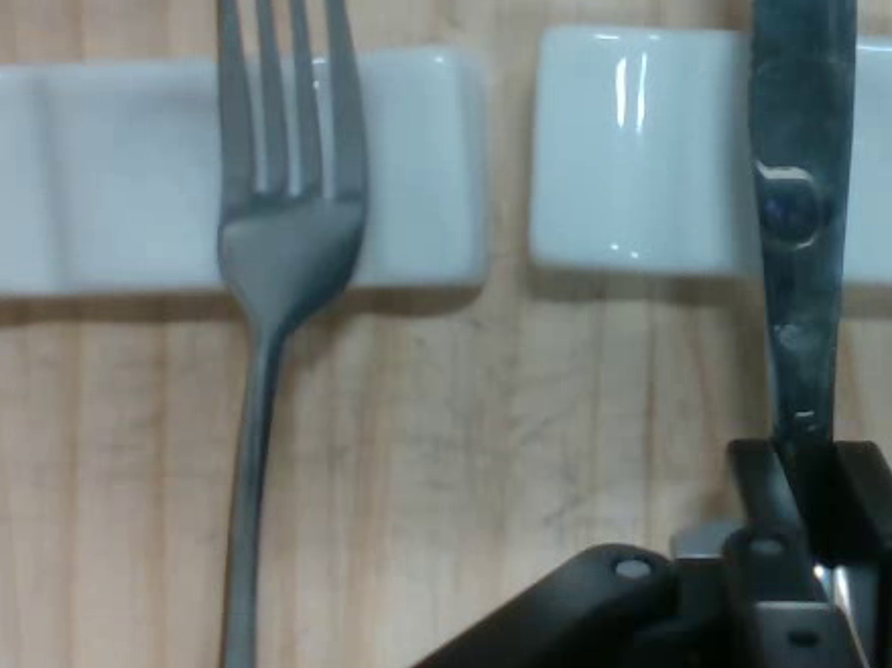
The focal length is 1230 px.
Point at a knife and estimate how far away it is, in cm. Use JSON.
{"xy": [801, 37], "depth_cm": 18.0}
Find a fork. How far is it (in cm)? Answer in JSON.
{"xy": [291, 220], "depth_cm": 23.0}
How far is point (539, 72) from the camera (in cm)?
22.9
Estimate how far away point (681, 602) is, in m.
0.138
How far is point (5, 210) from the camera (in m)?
0.239
